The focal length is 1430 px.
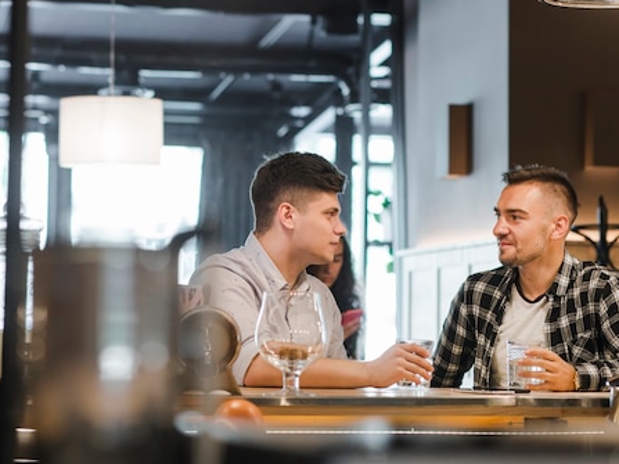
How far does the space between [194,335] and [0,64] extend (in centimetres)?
808

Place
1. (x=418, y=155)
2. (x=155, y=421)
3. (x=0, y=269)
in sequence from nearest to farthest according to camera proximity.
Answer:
(x=155, y=421), (x=0, y=269), (x=418, y=155)

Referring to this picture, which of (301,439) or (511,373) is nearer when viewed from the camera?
(301,439)

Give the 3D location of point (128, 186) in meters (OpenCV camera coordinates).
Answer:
(-1.06, -0.27, 8.33)

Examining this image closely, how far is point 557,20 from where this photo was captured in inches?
277

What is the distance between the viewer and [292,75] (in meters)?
9.14

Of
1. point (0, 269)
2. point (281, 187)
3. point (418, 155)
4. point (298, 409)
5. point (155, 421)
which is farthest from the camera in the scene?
point (418, 155)

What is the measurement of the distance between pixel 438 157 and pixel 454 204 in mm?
275

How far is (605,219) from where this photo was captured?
21.3 feet

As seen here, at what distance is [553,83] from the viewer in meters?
7.01

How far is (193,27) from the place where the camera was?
354 inches

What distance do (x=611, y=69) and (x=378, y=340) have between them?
7.96 feet

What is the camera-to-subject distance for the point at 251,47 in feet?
29.7

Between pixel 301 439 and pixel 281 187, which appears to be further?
pixel 281 187

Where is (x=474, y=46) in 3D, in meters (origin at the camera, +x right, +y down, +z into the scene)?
(0.86, -0.97, 7.46)

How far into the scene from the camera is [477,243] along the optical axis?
716 centimetres

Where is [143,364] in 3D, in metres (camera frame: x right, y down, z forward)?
(-0.13, 0.11, 1.14)

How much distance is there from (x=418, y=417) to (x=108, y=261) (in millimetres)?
2201

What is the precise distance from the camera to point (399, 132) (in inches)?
345

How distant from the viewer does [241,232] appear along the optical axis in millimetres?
9174

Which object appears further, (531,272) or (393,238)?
(393,238)

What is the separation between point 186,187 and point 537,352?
594 cm

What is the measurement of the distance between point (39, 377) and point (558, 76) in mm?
6107
